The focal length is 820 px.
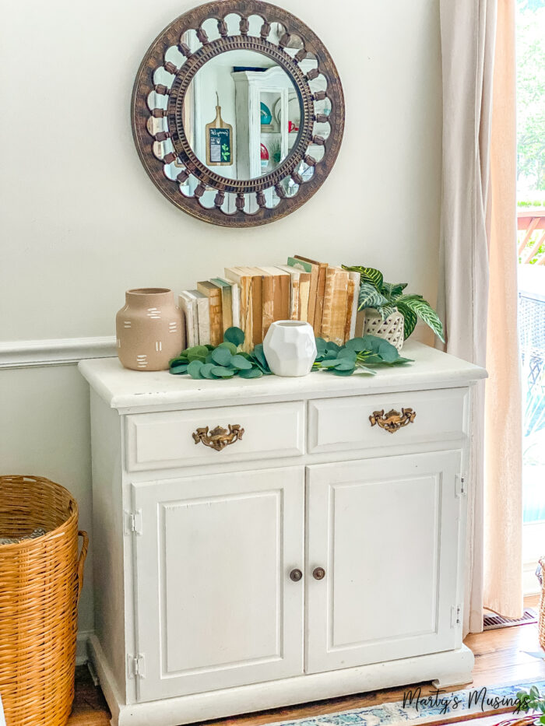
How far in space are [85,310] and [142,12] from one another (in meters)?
0.80

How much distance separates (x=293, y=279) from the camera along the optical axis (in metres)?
2.10

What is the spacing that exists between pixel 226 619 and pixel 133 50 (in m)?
1.47

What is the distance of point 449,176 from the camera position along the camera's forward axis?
2.36 metres

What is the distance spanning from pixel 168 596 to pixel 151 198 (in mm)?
1047

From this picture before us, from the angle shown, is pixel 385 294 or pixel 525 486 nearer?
pixel 385 294

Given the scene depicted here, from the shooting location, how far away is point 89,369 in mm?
2062

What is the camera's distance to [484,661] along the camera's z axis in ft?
7.72

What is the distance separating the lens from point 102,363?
2.13 meters

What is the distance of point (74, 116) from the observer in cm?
211

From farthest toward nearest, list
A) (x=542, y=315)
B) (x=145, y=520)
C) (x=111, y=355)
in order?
(x=542, y=315), (x=111, y=355), (x=145, y=520)

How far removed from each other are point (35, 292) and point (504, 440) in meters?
1.45

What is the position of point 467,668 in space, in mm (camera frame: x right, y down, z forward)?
(532, 833, 2230)

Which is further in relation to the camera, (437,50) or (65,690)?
(437,50)

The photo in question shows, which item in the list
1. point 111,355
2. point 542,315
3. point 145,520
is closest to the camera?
point 145,520

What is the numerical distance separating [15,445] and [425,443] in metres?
1.09

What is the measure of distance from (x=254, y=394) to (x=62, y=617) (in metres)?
0.72

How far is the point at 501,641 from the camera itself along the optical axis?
96.7 inches

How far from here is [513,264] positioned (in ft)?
8.08

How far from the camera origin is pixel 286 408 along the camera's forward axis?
1.95 meters

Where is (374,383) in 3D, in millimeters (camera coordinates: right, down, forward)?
(249, 49, 1987)

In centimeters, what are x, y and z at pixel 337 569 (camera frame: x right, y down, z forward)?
(16, 53, 207)

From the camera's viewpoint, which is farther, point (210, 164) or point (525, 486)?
point (525, 486)
